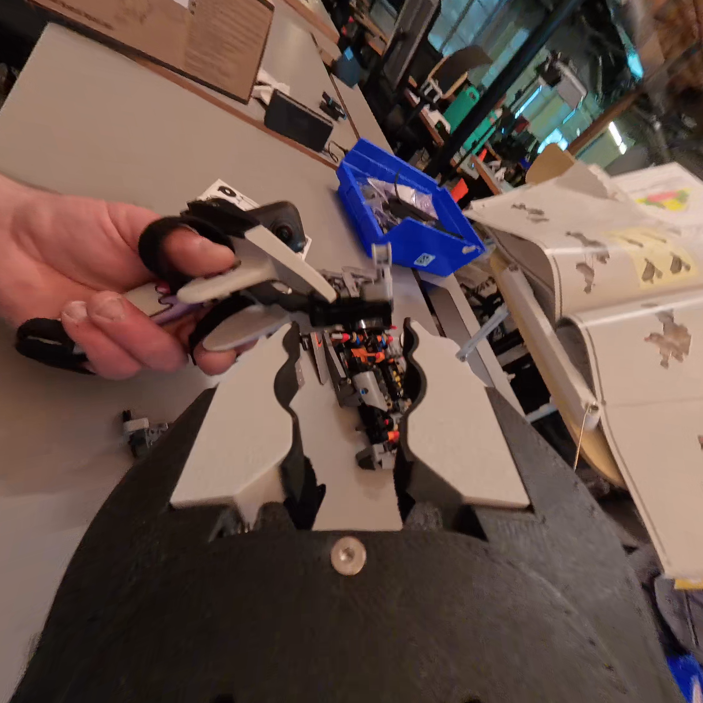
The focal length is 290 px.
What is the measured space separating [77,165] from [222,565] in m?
0.43

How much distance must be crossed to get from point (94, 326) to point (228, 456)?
136 millimetres

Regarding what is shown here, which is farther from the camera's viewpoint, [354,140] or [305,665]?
[354,140]

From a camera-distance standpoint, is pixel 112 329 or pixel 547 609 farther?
pixel 112 329

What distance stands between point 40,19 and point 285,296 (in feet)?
3.32

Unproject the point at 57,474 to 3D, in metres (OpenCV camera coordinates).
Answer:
(-0.185, 0.078, 0.186)

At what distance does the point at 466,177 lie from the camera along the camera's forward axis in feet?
7.05

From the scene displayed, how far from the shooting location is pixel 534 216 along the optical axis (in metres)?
0.41

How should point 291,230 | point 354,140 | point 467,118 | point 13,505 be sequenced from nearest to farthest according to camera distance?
point 13,505
point 291,230
point 354,140
point 467,118

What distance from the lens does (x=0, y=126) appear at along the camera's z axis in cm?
27.6

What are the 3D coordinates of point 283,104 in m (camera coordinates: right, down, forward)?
(-0.124, -0.449, 0.536)

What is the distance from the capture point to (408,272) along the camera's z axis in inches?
24.07

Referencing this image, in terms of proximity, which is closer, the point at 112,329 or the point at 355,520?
the point at 112,329

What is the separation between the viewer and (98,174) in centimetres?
31.0

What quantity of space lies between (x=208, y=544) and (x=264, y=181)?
1.771 feet

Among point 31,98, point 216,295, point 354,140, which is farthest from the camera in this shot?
point 354,140

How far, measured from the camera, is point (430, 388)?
0.09 metres

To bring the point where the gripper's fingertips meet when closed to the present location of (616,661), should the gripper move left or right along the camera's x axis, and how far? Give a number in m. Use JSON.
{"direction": "right", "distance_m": 0.035}

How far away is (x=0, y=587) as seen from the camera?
154 millimetres

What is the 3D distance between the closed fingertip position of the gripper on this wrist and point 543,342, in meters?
0.28

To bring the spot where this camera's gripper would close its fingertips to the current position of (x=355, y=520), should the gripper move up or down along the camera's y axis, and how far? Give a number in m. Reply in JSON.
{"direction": "down", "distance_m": 0.177}

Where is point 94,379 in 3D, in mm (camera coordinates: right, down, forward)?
(-193, 21, 221)

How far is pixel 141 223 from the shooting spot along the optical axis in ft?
0.52

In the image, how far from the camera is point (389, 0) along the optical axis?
4.07m

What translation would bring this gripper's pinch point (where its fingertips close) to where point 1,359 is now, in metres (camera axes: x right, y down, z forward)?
(-0.235, 0.020, 0.045)

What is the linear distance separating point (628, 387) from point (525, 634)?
341 mm

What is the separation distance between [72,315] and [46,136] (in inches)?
11.83
